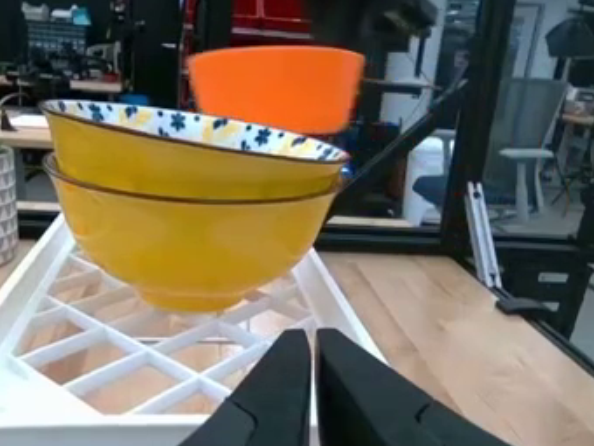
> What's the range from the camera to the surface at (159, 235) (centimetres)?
18
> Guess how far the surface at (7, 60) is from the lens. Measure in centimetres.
473
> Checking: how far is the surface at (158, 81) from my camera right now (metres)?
4.81
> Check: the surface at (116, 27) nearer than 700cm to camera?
yes
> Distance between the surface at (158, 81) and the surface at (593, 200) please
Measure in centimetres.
442
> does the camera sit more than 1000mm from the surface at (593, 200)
no
